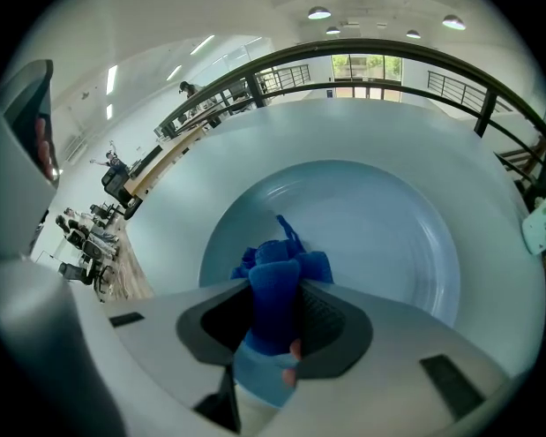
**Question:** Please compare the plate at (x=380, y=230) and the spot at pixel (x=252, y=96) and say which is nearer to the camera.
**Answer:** the plate at (x=380, y=230)

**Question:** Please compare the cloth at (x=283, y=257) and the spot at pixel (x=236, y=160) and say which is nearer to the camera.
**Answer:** the cloth at (x=283, y=257)

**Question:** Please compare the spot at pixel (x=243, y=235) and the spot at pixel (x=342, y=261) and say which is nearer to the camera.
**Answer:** the spot at pixel (x=342, y=261)

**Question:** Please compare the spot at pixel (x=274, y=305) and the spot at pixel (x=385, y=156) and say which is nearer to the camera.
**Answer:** the spot at pixel (x=274, y=305)

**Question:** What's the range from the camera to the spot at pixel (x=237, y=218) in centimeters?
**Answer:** 16.1 centimeters

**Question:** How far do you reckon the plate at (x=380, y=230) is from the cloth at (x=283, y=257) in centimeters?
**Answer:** 10.5 centimeters

